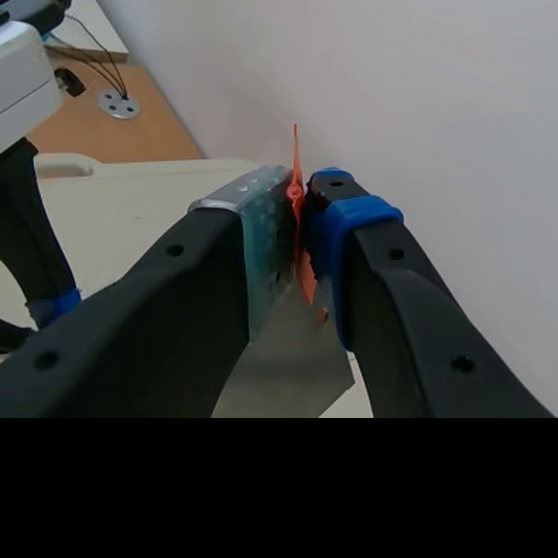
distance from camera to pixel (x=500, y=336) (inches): 24.9
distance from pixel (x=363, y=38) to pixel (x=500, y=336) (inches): 16.3
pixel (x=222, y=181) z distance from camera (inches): 24.2
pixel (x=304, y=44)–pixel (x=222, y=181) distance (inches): 11.4
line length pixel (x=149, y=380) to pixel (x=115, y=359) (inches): 0.4
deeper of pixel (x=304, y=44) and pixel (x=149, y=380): pixel (x=304, y=44)
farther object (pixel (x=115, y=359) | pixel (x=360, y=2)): pixel (x=360, y=2)
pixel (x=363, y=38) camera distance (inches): 28.1
